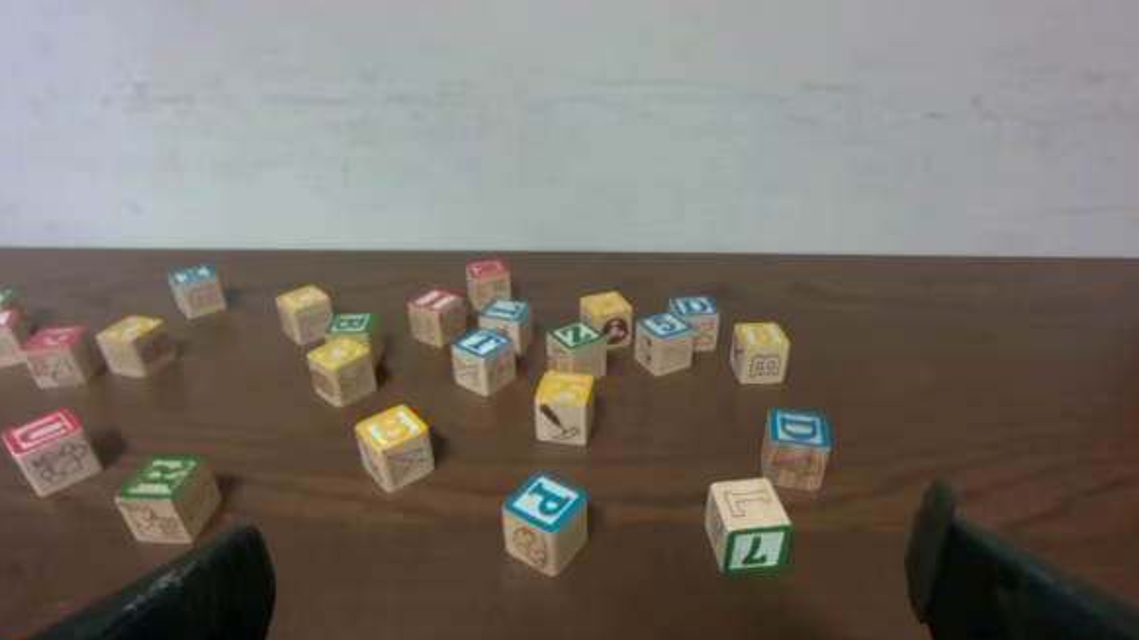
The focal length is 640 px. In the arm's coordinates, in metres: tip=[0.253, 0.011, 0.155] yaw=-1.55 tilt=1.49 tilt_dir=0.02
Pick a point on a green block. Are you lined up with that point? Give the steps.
Green block: pixel (163, 478)
Going straight down, the gripper lands: below the picture
Error right in the picture ≈ -0.211 m
Error up in the picture ≈ 0.170 m
Picture right, in the arm's axes = (cos(yaw), sin(yaw)) = (cos(-1.55), sin(-1.55)) = (0.021, -1.000)
Picture up, in the arm's axes = (-sin(yaw), cos(yaw)) = (1.000, 0.021)
Move = error right × picture right + error up × picture up = -0.211 × (0.021, -1.000) + 0.170 × (1.000, 0.021) = (0.166, 0.215) m
New position = tip + move = (0.253, 0.011) + (0.166, 0.215) = (0.419, 0.226) m
Distance to move = √(0.166² + 0.215²) = 0.272 m
Lined up (within 0.02 m)? 0.272 ≥ 0.02, so no
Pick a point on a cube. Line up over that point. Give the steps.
Cube: pixel (49, 447)
Going straight down, the gripper lands: below the picture
Error right in the picture ≈ -0.287 m
Error up in the picture ≈ 0.197 m
Picture right, in the arm's axes = (cos(yaw), sin(yaw)) = (cos(-1.55), sin(-1.55)) = (0.021, -1.000)
Picture up, in the arm's axes = (-sin(yaw), cos(yaw)) = (1.000, 0.021)
Move = error right × picture right + error up × picture up = -0.287 × (0.021, -1.000) + 0.197 × (1.000, 0.021) = (0.191, 0.291) m
New position = tip + move = (0.253, 0.011) + (0.191, 0.291) = (0.444, 0.302) m
Distance to move = √(0.191² + 0.291²) = 0.348 m
Already lined up (within 0.02 m)? 0.348 ≥ 0.02, so no
